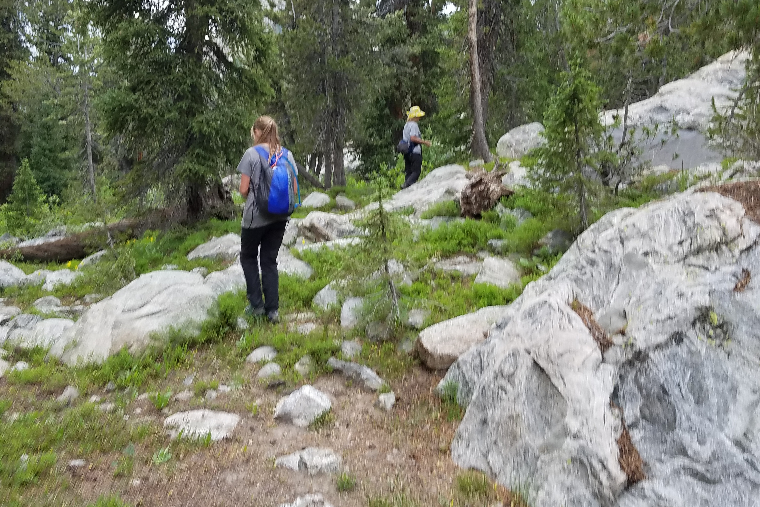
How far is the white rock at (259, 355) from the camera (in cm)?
602.0
